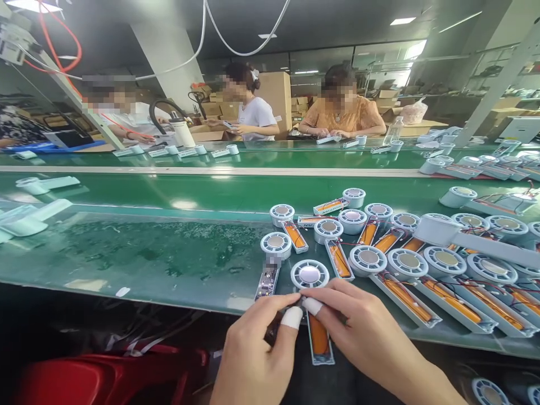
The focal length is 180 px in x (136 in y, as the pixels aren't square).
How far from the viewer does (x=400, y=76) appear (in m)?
6.671

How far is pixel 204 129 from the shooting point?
6.614 ft

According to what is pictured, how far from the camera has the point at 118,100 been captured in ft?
5.443

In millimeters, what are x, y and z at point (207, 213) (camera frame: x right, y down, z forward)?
(-181, 42, 545)

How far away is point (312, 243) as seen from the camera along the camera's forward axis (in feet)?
1.315

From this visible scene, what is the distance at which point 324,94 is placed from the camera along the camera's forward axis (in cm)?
102.1

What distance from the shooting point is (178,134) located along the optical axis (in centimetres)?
125.3

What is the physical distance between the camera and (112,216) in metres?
0.598

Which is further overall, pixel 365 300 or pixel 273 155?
pixel 273 155

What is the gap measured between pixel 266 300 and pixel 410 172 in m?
0.807

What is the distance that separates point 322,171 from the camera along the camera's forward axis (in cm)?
92.5

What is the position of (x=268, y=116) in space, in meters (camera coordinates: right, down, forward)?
(-0.004, -0.834, 1.314)

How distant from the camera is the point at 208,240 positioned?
0.445 meters

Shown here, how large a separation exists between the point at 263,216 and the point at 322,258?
0.680 ft

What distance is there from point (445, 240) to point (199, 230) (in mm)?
520

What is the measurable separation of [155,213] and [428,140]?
134.8 centimetres

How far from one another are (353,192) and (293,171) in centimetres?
69.3

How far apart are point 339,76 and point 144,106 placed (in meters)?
1.797

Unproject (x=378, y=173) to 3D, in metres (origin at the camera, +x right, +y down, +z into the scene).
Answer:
(0.495, -0.177, 0.763)

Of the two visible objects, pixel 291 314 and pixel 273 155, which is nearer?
pixel 291 314
